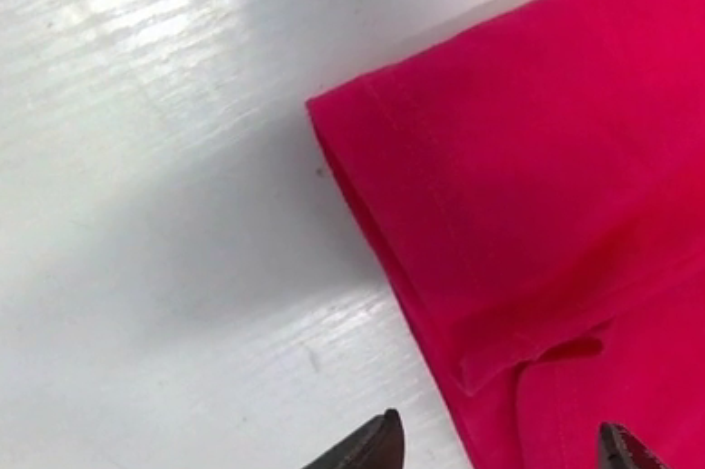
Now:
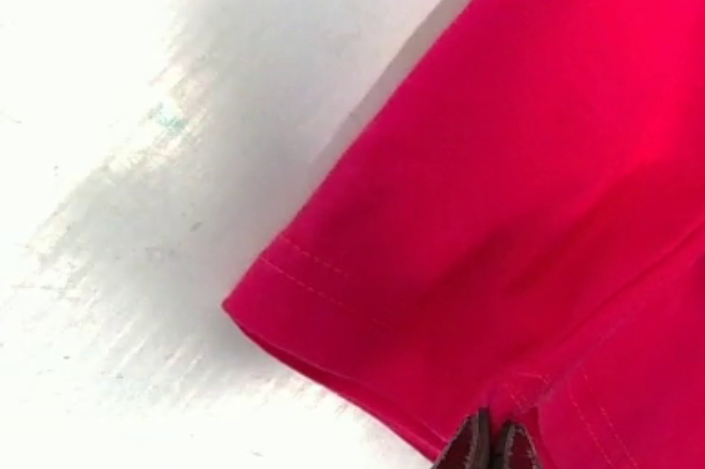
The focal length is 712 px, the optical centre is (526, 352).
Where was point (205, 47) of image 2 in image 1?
out of view
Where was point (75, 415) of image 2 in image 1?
out of view
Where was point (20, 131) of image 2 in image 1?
out of view
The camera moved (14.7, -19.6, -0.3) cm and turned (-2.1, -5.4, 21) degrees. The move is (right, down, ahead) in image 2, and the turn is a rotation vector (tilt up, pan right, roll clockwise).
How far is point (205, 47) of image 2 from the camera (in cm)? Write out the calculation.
Match in image 1: out of view, so can't triangulate
Depth by eye ≈ 14.5 cm
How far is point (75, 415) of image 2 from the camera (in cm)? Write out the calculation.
Match in image 1: out of view, so can't triangulate
Depth by eye ≈ 16.2 cm
